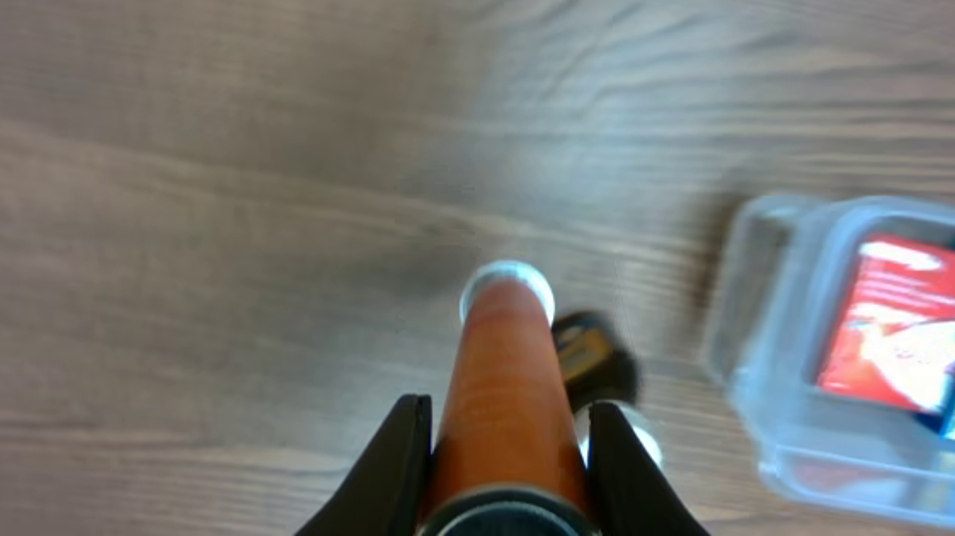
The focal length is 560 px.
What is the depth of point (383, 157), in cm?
29.6
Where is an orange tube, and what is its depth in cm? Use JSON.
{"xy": [506, 448], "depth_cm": 8.0}
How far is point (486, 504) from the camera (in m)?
0.069
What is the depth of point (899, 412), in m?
0.315
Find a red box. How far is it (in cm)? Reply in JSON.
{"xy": [903, 334], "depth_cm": 29.2}
